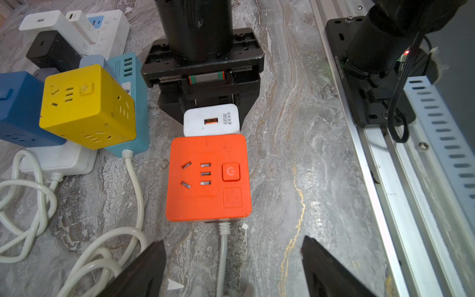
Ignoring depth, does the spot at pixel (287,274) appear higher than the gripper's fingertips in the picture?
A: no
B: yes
A: no
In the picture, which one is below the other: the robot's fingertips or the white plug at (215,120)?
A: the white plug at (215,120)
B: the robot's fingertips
B: the robot's fingertips
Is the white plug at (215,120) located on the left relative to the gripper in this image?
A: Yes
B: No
A: Yes
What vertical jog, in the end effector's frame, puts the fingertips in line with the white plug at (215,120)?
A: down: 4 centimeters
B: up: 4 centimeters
B: up: 4 centimeters
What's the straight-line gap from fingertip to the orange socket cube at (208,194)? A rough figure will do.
4 centimeters
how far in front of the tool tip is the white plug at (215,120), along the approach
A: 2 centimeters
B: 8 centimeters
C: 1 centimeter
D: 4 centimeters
B: 8 centimeters
